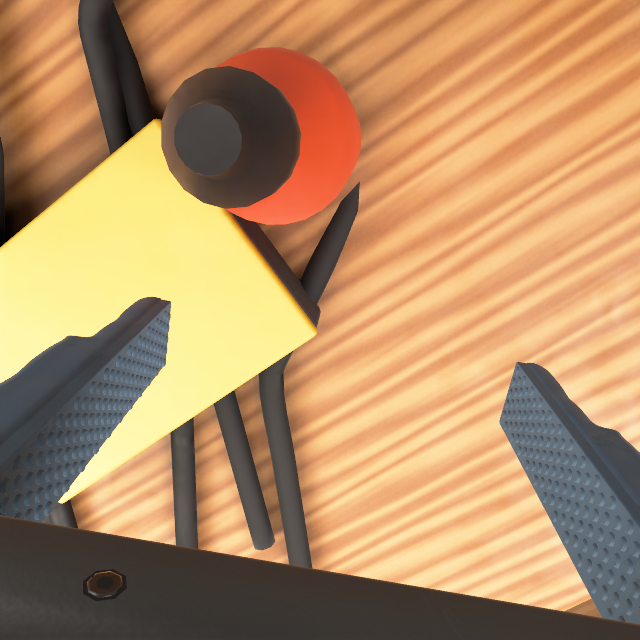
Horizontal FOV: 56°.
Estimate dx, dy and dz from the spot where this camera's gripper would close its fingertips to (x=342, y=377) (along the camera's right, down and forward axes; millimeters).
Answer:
(8, 22, 174)

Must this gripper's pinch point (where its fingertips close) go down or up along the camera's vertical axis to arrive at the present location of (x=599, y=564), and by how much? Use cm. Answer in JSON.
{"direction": "down", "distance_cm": 3.9}

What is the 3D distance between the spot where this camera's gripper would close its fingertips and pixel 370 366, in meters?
0.172

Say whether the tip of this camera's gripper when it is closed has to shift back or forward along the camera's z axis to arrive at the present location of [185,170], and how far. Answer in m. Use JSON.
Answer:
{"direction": "back", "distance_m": 0.055}

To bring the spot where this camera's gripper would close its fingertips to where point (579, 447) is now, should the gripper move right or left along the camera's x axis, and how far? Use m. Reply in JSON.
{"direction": "right", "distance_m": 0.058}

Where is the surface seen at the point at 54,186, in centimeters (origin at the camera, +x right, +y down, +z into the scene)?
(-16.0, -8.1, 36.0)

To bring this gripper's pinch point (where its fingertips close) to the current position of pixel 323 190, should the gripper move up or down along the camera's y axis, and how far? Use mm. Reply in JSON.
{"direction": "up", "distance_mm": 60}

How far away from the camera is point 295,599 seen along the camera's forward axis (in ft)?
0.230

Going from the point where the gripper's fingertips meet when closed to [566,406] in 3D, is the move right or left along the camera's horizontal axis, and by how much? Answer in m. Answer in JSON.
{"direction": "right", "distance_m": 0.064}

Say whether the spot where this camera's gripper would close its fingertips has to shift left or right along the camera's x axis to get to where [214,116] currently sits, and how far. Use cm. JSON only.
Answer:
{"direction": "left", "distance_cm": 3.1}

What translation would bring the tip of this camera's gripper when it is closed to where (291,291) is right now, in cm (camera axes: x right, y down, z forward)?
(-2.2, -3.1, 12.4)

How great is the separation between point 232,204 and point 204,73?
0.033 metres

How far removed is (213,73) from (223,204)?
1.29 inches

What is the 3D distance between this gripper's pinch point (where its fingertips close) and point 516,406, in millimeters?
61

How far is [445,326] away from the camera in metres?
0.366

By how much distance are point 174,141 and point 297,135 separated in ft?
0.120

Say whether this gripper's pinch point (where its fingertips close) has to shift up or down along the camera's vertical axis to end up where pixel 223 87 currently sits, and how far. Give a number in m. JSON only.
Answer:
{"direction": "up", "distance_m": 0.072}

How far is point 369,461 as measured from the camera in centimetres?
39.7

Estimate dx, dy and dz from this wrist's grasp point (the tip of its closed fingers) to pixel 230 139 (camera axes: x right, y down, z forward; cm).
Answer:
(-2.7, -5.6, -7.0)

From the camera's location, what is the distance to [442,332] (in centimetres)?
36.7
